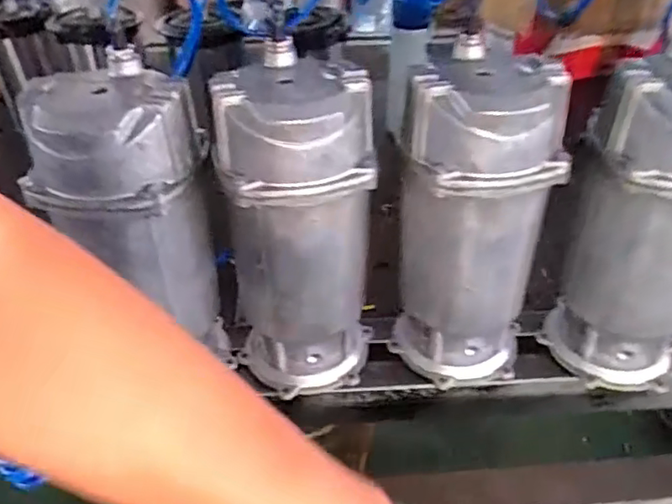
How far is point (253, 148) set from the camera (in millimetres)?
438

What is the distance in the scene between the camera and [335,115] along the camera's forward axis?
43.1cm

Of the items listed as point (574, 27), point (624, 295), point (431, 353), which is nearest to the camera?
point (624, 295)

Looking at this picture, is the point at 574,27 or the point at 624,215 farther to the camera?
the point at 574,27

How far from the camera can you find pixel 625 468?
1.696 ft

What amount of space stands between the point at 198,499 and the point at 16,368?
0.103 metres

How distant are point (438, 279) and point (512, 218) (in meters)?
0.098

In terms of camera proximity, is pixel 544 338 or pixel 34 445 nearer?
pixel 34 445

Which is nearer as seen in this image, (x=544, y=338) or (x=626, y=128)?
(x=626, y=128)

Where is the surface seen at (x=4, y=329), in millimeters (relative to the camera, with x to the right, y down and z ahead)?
(-140, 33, 250)

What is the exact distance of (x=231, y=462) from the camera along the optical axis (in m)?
0.287

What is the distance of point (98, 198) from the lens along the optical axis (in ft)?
1.443

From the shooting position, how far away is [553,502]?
50.2cm

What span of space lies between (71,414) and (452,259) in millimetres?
335

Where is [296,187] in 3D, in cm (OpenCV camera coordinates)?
(-3.0, -4.9, 45.0)

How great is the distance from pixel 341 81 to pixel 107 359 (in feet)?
0.899

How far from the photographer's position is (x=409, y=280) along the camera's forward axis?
571 millimetres

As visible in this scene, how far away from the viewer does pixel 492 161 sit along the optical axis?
1.461 ft

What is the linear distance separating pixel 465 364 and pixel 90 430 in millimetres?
410

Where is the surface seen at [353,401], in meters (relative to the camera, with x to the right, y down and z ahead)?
(0.017, 0.152, 0.600)

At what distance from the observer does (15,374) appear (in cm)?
25.6

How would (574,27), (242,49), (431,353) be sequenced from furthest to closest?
(574,27)
(242,49)
(431,353)

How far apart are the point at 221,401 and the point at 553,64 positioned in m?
0.360
